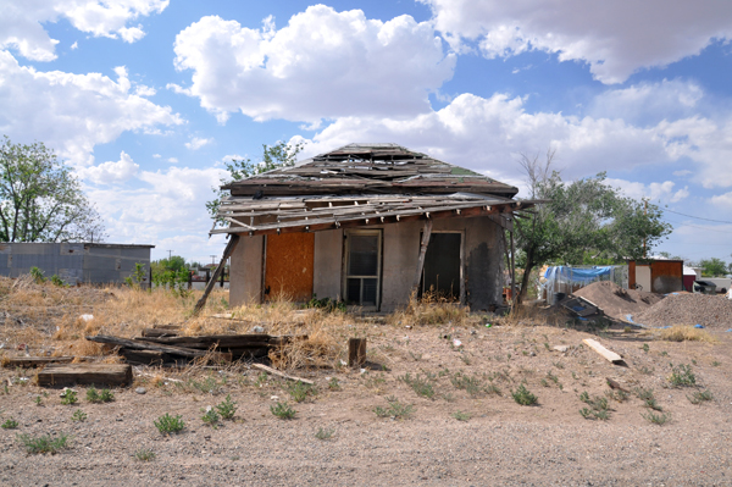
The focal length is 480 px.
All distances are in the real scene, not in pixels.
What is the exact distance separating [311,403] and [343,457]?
1485mm

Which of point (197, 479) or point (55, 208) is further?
point (55, 208)

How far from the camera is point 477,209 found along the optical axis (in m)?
10.9

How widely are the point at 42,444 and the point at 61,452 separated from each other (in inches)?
6.5

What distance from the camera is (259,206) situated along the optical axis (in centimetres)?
1159

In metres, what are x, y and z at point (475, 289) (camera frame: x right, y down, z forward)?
(2.94, 1.25, 12.88)

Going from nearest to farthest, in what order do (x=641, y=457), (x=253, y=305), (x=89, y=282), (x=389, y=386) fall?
(x=641, y=457) < (x=389, y=386) < (x=253, y=305) < (x=89, y=282)

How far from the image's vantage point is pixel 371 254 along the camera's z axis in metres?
12.3

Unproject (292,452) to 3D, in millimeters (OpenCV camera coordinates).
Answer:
(-612, 1731, 3975)

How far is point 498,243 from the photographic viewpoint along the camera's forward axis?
42.8ft

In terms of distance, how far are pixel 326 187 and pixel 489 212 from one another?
4512 millimetres

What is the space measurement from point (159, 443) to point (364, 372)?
9.76 ft

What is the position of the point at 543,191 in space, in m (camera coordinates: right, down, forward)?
(8.55, -2.53, 23.06)

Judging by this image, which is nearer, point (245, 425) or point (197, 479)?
point (197, 479)

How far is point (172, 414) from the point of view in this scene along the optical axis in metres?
4.85

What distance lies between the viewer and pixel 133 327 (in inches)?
342

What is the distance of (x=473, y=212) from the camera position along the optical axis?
10898mm

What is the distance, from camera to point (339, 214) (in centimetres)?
1057

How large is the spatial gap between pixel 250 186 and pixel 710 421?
11116 millimetres

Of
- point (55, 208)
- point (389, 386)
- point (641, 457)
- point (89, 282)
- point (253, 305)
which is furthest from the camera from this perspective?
point (55, 208)

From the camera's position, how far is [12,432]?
4.25 meters

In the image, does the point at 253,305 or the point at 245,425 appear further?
the point at 253,305

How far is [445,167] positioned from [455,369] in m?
8.93
